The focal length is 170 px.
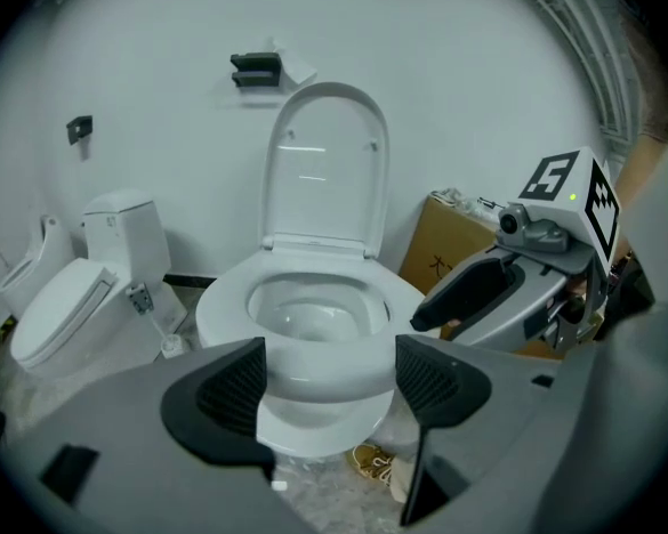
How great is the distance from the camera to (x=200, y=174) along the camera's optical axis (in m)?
0.578

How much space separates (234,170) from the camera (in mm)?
598

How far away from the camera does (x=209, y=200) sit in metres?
0.649

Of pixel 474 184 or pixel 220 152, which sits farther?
pixel 474 184

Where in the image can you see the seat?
(224, 301)

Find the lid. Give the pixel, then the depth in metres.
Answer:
(324,160), 0.471 metres

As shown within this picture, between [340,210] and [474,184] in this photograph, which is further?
[474,184]

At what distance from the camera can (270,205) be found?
510 mm

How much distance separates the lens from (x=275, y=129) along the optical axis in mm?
393

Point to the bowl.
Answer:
(312, 413)

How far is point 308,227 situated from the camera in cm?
55.7

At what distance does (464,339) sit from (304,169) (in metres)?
0.548

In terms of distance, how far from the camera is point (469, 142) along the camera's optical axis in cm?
59.3

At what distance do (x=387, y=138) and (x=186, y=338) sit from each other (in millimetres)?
1154

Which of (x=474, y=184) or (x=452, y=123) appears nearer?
(x=452, y=123)

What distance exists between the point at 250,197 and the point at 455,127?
1.002m

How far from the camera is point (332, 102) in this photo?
1.290 feet

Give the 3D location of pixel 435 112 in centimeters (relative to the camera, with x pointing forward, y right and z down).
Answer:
(52.3, 45.0, -67.5)

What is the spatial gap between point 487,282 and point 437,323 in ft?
0.205

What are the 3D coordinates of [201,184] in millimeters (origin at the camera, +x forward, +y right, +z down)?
(603, -590, -361)
